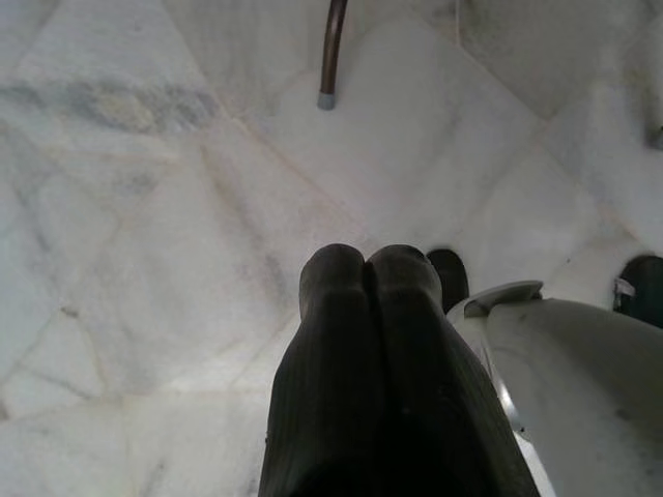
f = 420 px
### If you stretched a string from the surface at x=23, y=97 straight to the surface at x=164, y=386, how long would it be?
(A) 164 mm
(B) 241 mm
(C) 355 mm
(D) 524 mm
D

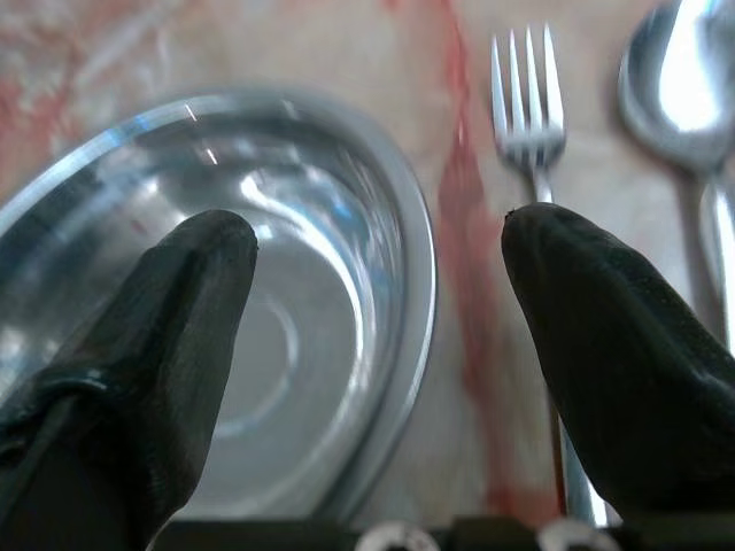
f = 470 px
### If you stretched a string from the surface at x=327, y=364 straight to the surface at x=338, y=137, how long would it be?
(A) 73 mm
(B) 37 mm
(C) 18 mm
A

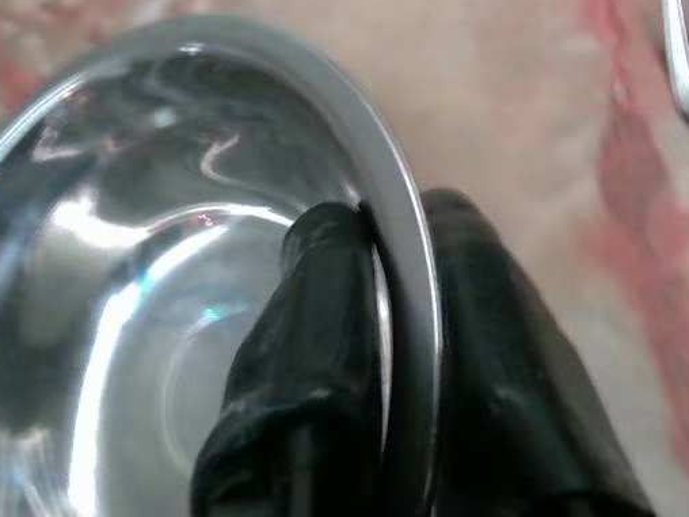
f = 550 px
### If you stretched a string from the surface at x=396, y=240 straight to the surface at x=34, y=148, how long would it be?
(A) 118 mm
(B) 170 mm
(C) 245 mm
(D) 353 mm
A

